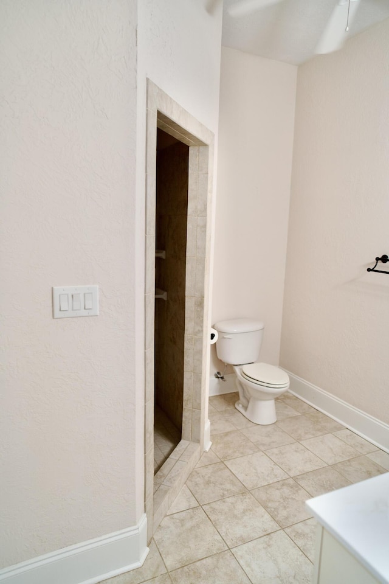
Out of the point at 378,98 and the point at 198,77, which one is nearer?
the point at 198,77

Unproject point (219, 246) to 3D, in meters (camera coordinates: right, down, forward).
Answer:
(0.21, -0.38, 3.09)

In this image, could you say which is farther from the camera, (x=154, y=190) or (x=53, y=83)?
(x=154, y=190)

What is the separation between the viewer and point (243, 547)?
67.9 inches

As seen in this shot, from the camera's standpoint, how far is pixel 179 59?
168cm

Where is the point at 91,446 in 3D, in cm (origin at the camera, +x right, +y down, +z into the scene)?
(-40, 60, 147)

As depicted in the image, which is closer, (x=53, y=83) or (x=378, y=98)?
(x=53, y=83)

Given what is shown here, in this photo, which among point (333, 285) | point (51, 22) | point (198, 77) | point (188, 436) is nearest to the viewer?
point (51, 22)

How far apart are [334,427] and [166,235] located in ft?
6.17

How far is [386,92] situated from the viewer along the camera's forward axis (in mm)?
2402

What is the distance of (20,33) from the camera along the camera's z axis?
1.15 m

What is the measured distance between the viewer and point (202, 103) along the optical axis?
6.45 feet

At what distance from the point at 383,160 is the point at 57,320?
225 centimetres

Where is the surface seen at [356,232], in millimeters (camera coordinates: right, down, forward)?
(1144, -419, 2670)

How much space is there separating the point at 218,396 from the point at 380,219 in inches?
74.4

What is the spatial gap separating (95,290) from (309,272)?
2.17 m

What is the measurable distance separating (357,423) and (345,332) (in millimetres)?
655

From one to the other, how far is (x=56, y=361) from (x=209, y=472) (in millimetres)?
1345

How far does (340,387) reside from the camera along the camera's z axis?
286cm

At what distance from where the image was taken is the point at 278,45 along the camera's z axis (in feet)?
9.02

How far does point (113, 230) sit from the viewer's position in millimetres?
1387

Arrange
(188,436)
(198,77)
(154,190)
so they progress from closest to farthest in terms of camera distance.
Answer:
(154,190)
(198,77)
(188,436)

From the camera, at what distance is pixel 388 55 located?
2365mm
